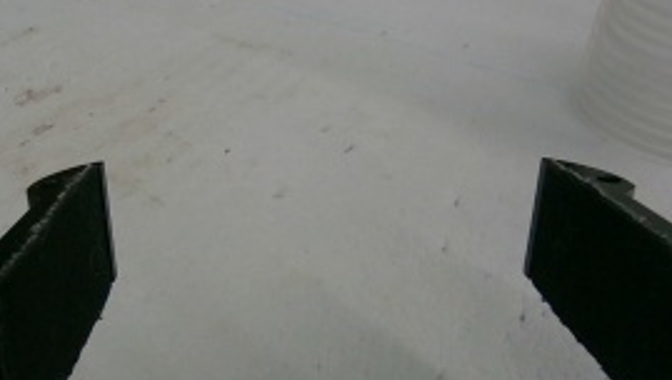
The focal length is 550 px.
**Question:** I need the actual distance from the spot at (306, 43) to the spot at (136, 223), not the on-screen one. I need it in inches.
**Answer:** 5.0in

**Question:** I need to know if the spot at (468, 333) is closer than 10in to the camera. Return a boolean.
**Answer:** true

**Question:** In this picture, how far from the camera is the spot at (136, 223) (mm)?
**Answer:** 172mm

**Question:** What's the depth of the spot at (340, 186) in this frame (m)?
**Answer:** 0.182m

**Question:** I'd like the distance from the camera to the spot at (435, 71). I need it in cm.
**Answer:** 23.2cm

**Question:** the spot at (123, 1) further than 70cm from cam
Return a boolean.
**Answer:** false

